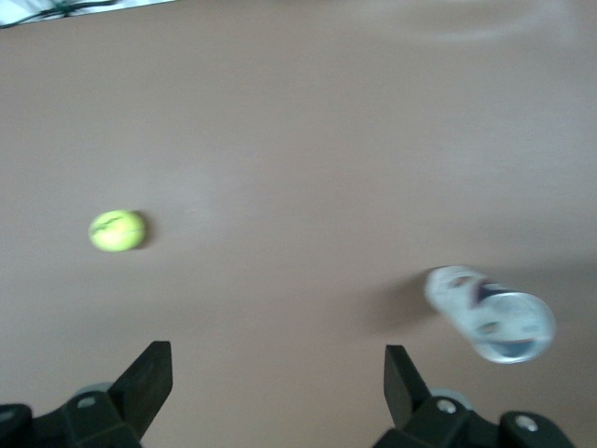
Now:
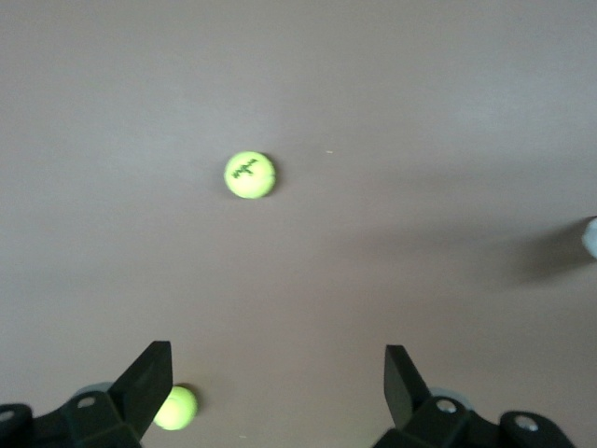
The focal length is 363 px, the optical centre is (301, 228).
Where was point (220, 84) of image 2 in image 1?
[98, 152]
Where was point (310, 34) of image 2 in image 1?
[171, 110]
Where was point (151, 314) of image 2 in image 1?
[36, 358]
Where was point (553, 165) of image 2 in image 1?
[391, 219]
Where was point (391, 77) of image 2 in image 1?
[240, 144]
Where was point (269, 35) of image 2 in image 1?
[137, 111]
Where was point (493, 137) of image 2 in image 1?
[334, 195]
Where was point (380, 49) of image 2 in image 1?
[229, 121]
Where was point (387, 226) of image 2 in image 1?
[244, 276]
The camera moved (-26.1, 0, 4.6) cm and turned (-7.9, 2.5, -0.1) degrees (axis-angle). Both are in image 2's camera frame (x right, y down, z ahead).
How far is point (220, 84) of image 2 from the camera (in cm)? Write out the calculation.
Same point in image 1: (98, 152)
Lens distortion: small
With the camera's turn undone = (98, 152) rotated by (7.9, -2.5, 0.1) degrees = (68, 95)
Shift in x = 68 - 220 = -152 px
Pixels from centre = 68 - 301 = -233 px
Depth = (focal length · move right - pixels from centre · move ahead) / shift = (363 · (-26.1) - (-233) · 4.6) / (-152) = (-9474.3 - (-1071.8)) / (-152) = -8402.5 / (-152) = 55.3 cm
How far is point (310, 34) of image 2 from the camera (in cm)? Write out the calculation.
Same point in image 1: (171, 110)
Lens distortion: small
With the camera's turn undone = (171, 110) rotated by (7.9, -2.5, 0.1) degrees = (145, 49)
Shift in x = 145 - 310 = -165 px
Pixels from centre = 145 - 301 = -156 px
Depth = (focal length · move right - pixels from centre · move ahead) / shift = (363 · (-26.1) - (-156) · 4.6) / (-165) = (-9474.3 - (-717.6)) / (-165) = -8756.7 / (-165) = 53.1 cm
